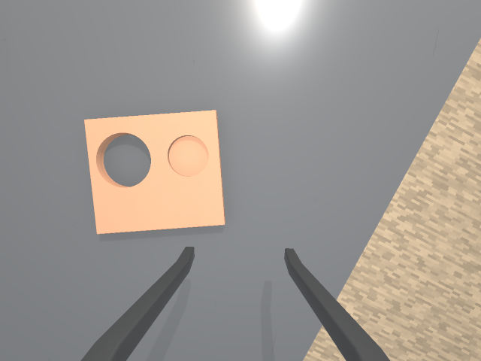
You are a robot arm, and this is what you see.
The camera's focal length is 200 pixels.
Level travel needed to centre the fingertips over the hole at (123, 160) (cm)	12.4 centimeters
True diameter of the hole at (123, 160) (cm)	4.9 centimeters
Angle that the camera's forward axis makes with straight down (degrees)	3°
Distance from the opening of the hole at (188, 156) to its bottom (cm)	0.4 centimeters
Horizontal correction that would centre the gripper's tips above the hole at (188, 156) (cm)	8.7 centimeters
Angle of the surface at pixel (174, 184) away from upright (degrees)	90°
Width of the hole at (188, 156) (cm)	3.7 centimeters
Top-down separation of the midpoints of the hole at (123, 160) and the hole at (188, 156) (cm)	5.7 centimeters
